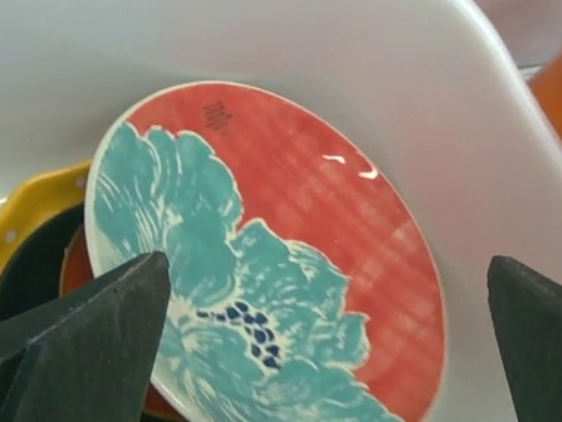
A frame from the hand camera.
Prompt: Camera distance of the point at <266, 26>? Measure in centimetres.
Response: 31.3 centimetres

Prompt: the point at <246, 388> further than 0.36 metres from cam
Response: No

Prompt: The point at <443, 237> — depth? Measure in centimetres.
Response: 36.2 centimetres

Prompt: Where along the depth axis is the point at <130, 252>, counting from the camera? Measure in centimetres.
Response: 26.0 centimetres

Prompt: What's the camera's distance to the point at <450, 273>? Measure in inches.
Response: 14.2 inches

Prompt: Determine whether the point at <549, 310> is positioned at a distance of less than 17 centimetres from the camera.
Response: Yes

